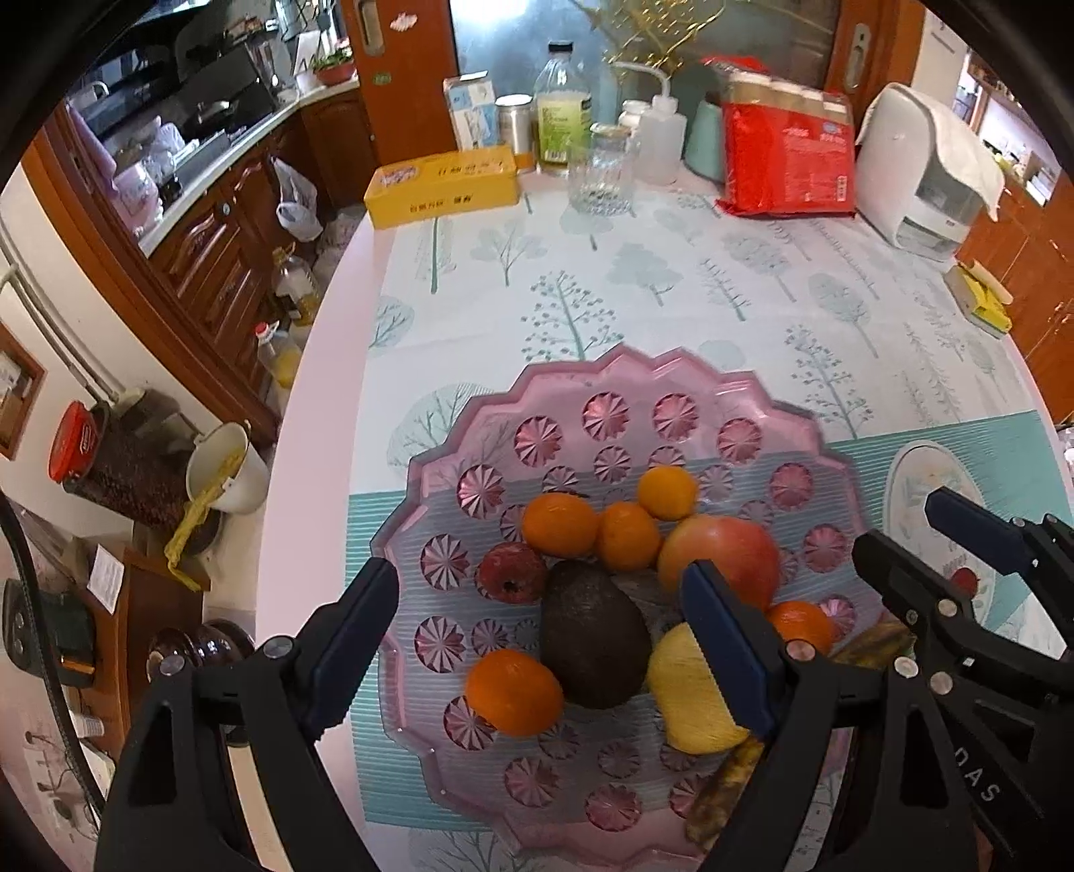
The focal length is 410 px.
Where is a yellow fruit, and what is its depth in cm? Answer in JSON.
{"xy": [665, 488], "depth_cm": 21.9}
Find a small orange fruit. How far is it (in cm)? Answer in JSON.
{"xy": [512, 688], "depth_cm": 15.4}
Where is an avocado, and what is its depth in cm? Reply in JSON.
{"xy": [595, 634], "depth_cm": 17.7}
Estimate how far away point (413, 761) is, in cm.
18.9
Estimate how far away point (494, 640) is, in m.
0.203
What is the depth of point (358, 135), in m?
1.327
